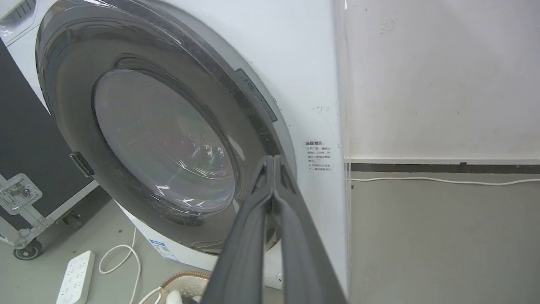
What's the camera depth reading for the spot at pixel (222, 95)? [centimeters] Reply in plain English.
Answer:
21.2 centimetres from the camera.
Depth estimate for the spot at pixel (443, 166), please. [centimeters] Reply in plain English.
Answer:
Looks like 75.6 centimetres.
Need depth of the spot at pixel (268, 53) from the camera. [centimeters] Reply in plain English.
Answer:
Looks like 21.4 centimetres.
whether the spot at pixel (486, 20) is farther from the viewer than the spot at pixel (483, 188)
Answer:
no
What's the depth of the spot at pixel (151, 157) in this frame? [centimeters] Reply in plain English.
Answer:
Close to 44.3 centimetres.
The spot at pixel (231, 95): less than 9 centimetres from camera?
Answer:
no
